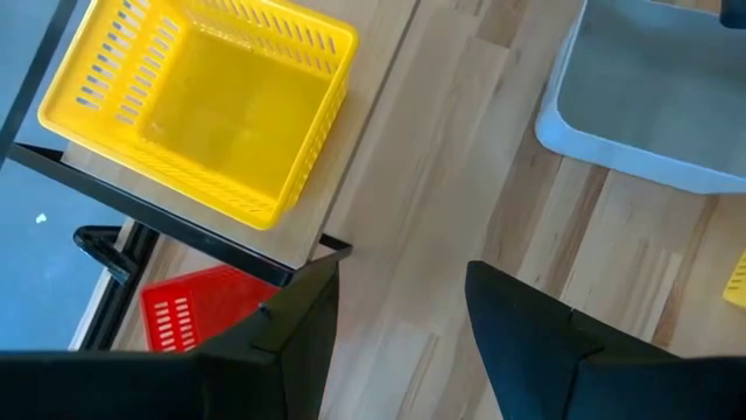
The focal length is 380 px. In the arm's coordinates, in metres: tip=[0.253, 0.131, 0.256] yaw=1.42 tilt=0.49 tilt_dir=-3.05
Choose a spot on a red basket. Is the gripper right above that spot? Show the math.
Red basket: at (199, 309)
Going straight down, the gripper lands at: (422, 265)
Offset right in the picture ≈ -0.235 m
Offset up in the picture ≈ -0.046 m
Picture right, in the arm's axes = (cos(yaw), sin(yaw)) = (cos(1.42), sin(1.42)) = (0.150, 0.989)
Picture up, in the arm's axes = (-sin(yaw), cos(yaw)) = (-0.989, 0.150)
Move = offset right × picture right + offset up × picture up = -0.235 × (0.150, 0.989) + (-0.046) × (-0.989, 0.150) = (0.010, -0.239) m
Goal = tip + move = (0.253, 0.131) + (0.010, -0.239) = (0.263, -0.108) m
Distance to move = √(0.010² + (-0.239)²) = 0.239 m
Lined up (within 0.02 m)? 0.239 ≥ 0.02, so no
